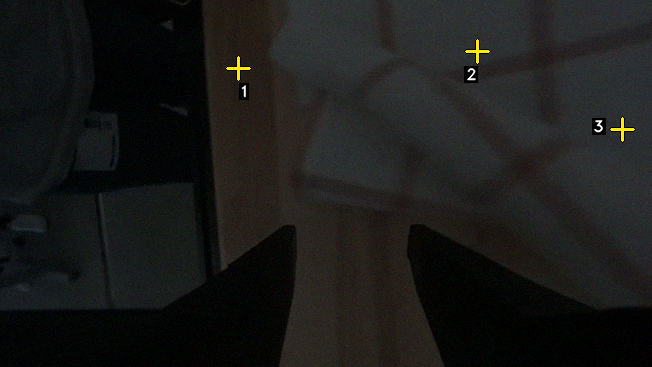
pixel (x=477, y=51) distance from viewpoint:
13.1 centimeters
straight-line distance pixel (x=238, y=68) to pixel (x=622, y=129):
17.8 centimeters
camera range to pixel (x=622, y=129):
11.2 centimeters
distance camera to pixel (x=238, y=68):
19.1 centimeters
